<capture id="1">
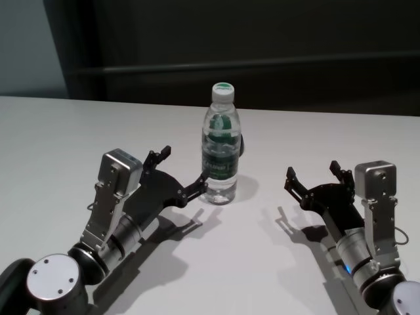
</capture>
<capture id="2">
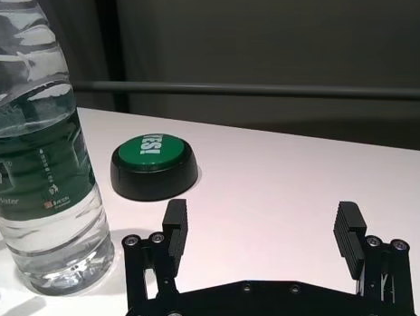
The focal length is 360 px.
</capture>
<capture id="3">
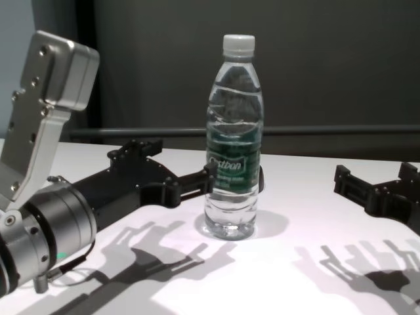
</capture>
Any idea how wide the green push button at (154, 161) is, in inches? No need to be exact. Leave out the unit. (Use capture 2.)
3
